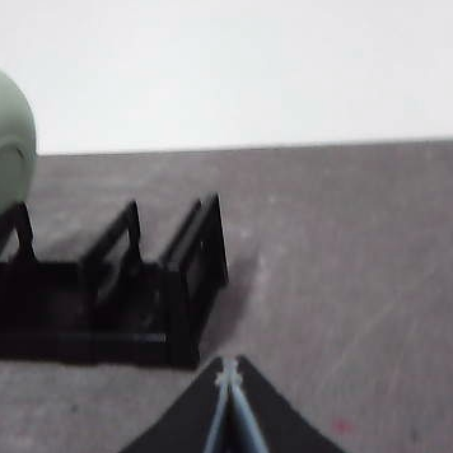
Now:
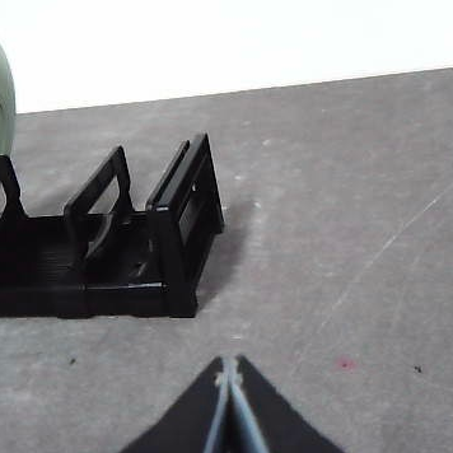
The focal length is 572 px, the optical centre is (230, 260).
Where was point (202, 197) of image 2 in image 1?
[210, 253]
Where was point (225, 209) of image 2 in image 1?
[230, 265]
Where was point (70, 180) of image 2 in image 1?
[80, 225]
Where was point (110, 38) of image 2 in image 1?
[126, 92]
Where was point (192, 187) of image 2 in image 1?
[201, 244]
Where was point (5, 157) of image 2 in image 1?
[22, 204]
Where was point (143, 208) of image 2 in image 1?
[150, 259]
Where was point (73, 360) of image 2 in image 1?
[74, 408]
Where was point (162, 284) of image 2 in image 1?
[166, 336]
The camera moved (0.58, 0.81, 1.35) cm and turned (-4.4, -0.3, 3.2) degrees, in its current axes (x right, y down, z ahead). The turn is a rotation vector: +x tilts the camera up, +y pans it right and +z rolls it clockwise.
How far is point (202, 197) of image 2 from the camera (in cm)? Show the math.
In image 1: (210, 253)
Lens distortion: small
Without the rotation = (210, 253) rotated by (4.4, 0.3, -3.2) degrees = (211, 210)
Disparity in y = 210 − 197 = 13 px
Pixels from centre = 210 − 260 = -50 px
Depth = (focal length × move down − pixels from centre × move ahead) / disparity = (572 × 0.81 − (-50) × 1.35) / 13 = (463.32 − (-67.5)) / 13 = 530.82 / 13 = 40.8 cm
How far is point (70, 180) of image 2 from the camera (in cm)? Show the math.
In image 1: (80, 225)
Lens distortion: small
Without the rotation = (80, 225) rotated by (4.4, 0.3, -3.2) degrees = (79, 189)
Disparity in x = 79 − 70 = 9 px, too small to triangulate
Depth ≈ 59.6 cm
